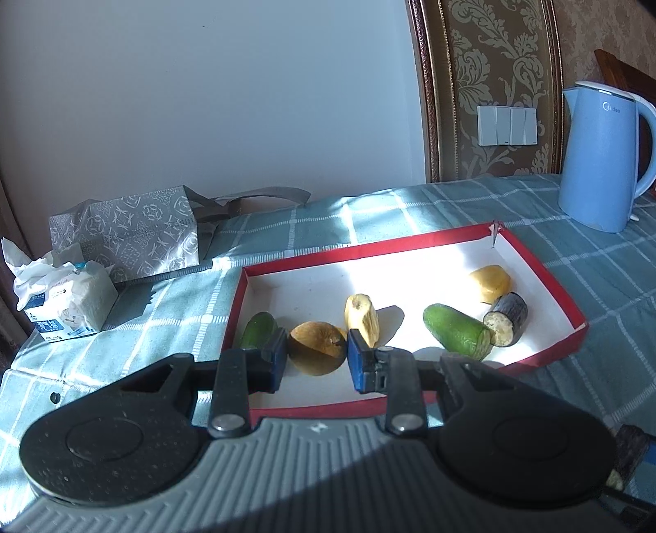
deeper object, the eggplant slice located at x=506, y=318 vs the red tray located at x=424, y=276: the red tray
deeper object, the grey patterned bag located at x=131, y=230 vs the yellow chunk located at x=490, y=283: the grey patterned bag
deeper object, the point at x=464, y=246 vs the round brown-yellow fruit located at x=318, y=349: the point at x=464, y=246
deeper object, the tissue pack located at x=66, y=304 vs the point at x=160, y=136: the point at x=160, y=136
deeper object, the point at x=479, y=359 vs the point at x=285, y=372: the point at x=285, y=372
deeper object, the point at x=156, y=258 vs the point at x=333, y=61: the point at x=333, y=61
